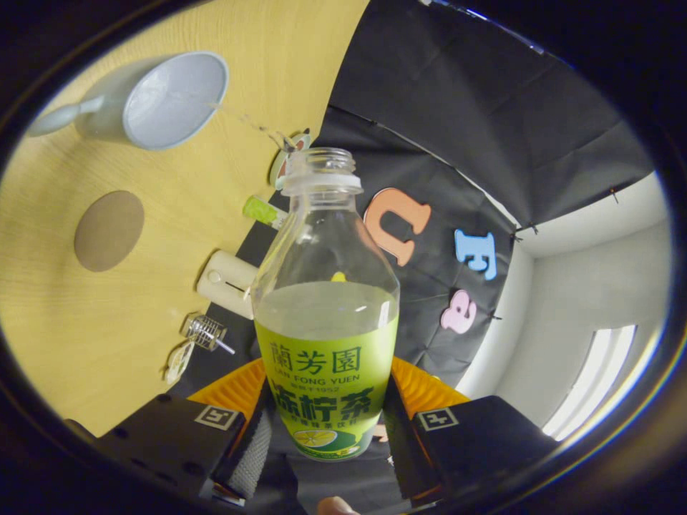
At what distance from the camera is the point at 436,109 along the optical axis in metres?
0.758

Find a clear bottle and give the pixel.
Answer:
(326, 300)

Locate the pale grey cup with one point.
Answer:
(169,100)

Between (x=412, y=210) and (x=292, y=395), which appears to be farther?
(x=412, y=210)

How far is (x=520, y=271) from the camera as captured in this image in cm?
133.8

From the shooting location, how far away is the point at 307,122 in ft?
2.249

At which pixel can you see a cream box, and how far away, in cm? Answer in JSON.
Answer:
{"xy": [226, 282], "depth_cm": 51.9}

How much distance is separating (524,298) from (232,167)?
2.047m

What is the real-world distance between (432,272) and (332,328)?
3.309 ft

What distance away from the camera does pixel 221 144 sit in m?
0.340

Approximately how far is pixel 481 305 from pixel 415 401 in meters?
1.279

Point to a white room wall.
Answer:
(584, 315)

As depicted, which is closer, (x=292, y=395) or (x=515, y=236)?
(x=292, y=395)

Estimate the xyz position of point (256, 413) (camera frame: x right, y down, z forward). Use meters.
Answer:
(-0.034, 0.072, 0.066)

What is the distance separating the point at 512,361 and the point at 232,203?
2.272m

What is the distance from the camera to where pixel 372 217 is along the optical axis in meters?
0.911

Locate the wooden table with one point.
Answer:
(83, 336)

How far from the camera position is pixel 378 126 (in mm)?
929

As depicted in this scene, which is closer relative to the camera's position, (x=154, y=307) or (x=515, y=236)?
(x=154, y=307)

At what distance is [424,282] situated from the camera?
0.977 m

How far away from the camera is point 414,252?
97.7cm

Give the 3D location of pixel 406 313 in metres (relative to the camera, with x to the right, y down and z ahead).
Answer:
(0.275, 0.276, 0.943)

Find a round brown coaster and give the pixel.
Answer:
(109, 230)
